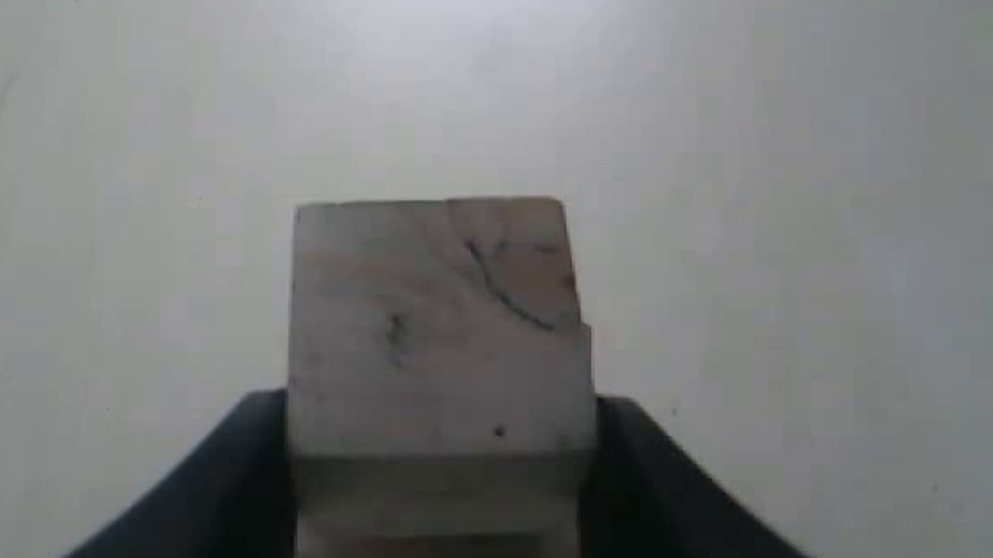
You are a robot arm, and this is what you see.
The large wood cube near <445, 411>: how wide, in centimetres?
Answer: ~3.8 cm.
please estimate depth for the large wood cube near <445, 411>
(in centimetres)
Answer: ~10.6 cm.
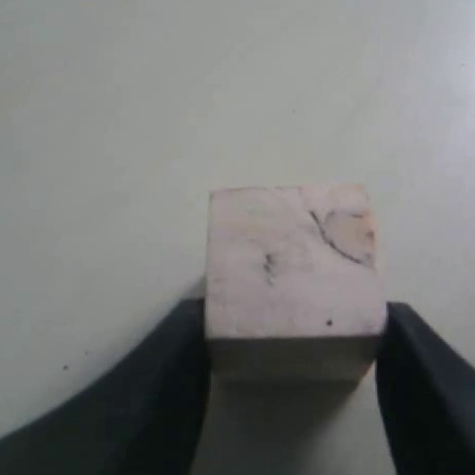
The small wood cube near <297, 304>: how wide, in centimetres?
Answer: ~3.5 cm.
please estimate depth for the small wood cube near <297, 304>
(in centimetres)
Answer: ~10.2 cm.
